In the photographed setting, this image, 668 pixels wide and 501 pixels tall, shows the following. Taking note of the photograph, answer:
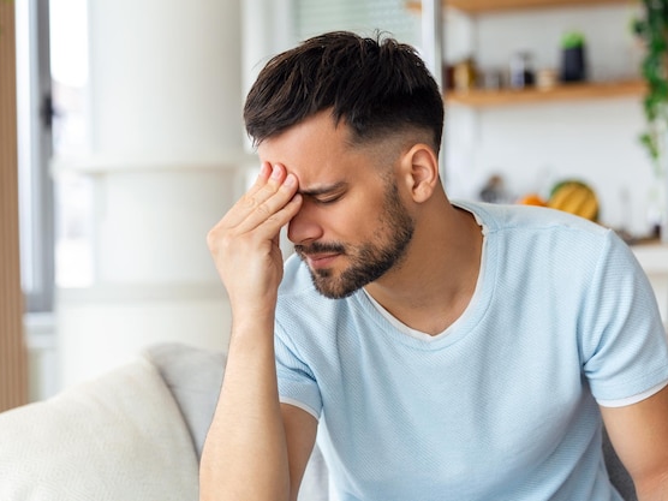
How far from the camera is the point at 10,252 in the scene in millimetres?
4933

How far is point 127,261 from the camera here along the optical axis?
9.33ft

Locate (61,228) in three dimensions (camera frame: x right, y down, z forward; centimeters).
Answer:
(-134, -11, 561)

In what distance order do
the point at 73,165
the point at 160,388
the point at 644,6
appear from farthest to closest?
the point at 644,6, the point at 73,165, the point at 160,388

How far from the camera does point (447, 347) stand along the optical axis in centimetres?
166

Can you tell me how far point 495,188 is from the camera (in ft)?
19.0

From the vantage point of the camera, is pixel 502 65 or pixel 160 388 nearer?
pixel 160 388

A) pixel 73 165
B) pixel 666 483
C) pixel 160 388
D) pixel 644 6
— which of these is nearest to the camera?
pixel 666 483

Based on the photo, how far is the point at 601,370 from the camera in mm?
1625

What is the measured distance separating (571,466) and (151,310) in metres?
1.35

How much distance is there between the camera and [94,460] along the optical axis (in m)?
1.65

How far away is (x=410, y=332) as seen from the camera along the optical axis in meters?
1.68

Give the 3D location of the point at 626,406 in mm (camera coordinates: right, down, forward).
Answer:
(413, 220, 1610)

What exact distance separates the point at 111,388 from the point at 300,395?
362mm

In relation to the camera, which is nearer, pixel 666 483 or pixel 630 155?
pixel 666 483

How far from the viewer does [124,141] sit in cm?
284

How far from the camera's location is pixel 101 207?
113 inches

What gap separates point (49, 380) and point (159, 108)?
2637mm

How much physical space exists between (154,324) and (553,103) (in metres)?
3.55

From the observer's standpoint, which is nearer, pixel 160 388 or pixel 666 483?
pixel 666 483

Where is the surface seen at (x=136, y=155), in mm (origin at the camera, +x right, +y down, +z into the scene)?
(-482, -232, 2778)

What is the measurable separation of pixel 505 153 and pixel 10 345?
104 inches

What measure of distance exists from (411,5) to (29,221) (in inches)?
84.4
